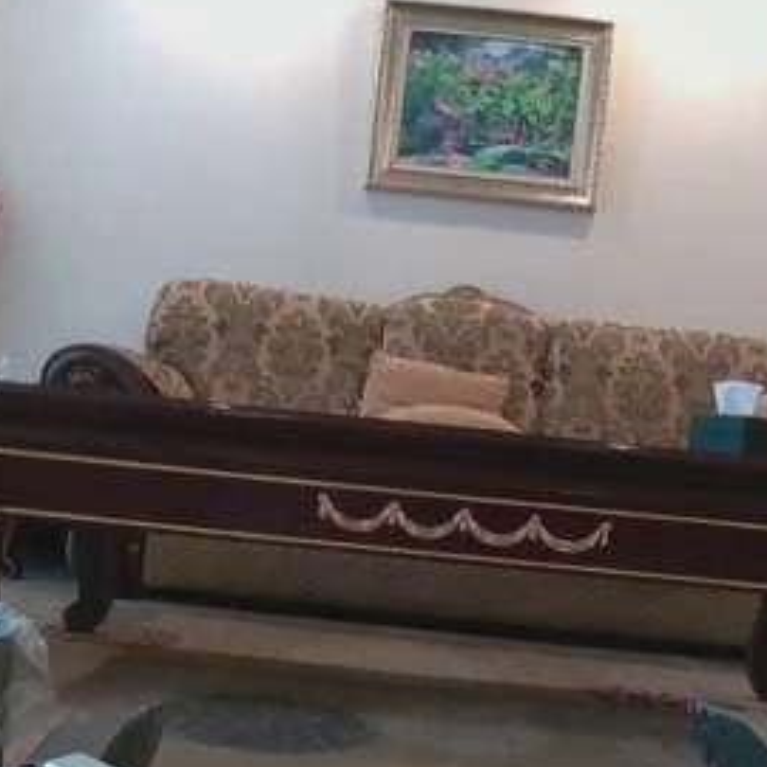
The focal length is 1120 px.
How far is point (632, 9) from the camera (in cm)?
382.7
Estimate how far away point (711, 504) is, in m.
1.719
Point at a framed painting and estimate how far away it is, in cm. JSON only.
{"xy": [492, 95], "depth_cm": 383.5}
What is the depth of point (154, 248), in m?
3.869
